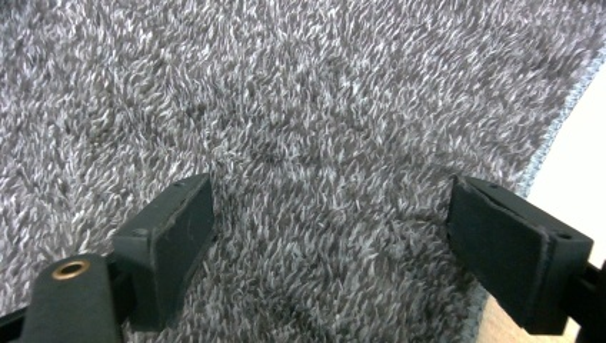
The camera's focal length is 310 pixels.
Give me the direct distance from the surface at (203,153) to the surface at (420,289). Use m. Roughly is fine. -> Approximately 0.08 meters
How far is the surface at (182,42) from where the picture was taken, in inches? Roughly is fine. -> Approximately 4 inches
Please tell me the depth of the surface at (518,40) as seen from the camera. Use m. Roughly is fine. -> Approximately 0.11 meters
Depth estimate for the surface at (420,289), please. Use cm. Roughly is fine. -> Approximately 9 centimeters
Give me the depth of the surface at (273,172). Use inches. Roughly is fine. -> Approximately 4 inches
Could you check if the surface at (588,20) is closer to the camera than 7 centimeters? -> No
